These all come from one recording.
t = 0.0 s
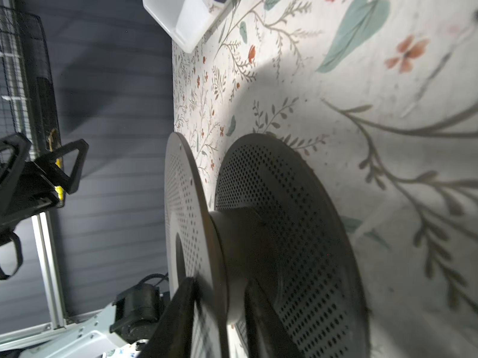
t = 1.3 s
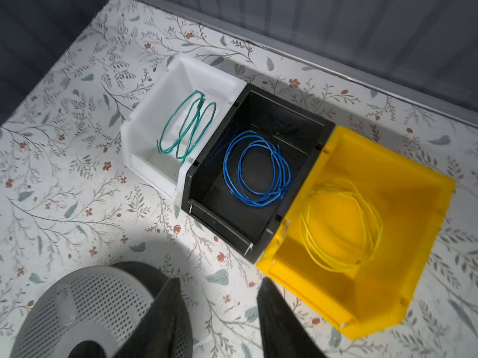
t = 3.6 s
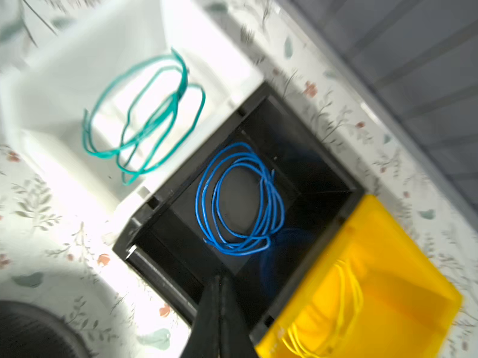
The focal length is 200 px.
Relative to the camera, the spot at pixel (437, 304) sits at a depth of 193 mm.
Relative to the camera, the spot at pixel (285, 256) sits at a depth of 184 mm.
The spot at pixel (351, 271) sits 242 mm from the camera.
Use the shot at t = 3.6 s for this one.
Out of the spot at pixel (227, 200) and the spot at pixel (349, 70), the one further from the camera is the spot at pixel (349, 70).
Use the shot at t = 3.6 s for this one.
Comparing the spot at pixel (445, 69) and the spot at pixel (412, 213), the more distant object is the spot at pixel (412, 213).
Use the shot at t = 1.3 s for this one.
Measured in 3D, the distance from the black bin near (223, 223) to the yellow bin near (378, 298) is 176 mm.
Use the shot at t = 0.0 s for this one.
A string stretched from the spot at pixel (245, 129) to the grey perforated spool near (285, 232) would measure 94 mm.
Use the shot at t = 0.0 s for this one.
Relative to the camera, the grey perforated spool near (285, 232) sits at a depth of 127 mm.
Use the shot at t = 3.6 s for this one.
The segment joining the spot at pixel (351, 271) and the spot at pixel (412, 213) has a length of 120 mm.
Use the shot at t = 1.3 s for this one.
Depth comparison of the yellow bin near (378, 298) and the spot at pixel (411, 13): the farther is the spot at pixel (411, 13).
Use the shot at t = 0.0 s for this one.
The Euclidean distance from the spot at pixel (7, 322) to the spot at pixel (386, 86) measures 990 mm.
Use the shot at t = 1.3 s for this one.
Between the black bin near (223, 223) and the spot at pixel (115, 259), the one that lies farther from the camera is the spot at pixel (115, 259).
